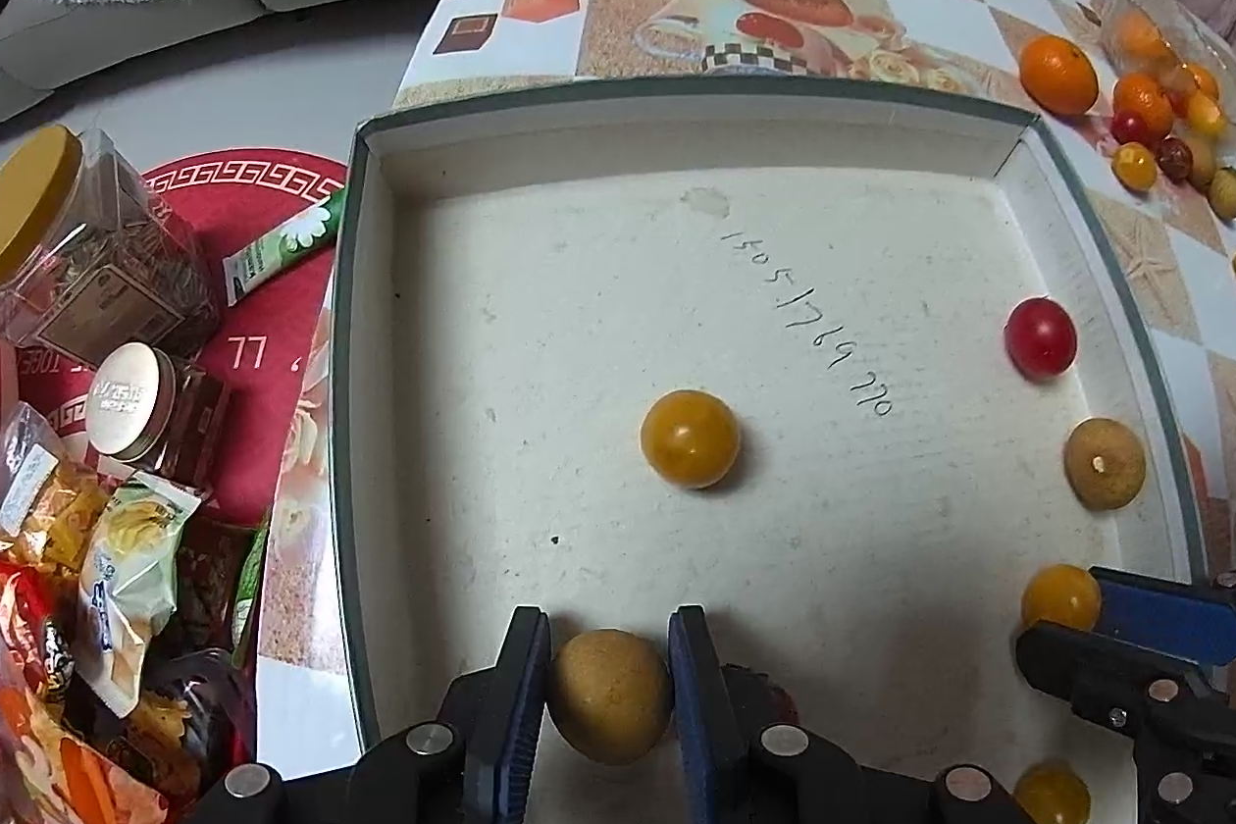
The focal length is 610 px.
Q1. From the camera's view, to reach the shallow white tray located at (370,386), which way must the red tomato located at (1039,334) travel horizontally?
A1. Left.

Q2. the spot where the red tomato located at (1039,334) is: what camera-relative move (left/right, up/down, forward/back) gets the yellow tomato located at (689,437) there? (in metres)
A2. Right by 0.102 m / up by 0.031 m / forward by 0.011 m.

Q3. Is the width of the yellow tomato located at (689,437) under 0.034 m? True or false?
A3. True.

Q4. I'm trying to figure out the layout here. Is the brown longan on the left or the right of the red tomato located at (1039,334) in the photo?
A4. Left.

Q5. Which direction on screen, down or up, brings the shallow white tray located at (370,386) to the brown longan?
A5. Down.

